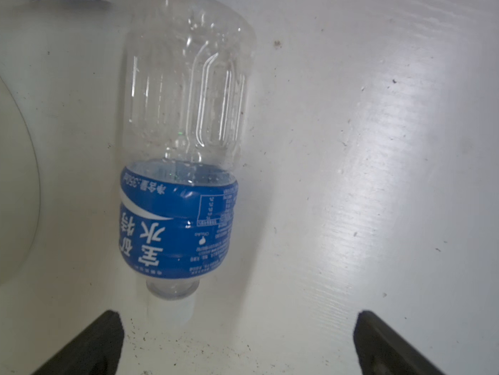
From the camera, how far is the bottle at (167,101)? A rough figure will do.
=> Roughly 0.16 m.
Gripper needs to go left or right to reach the bottle at (167,101)?
=> Left.
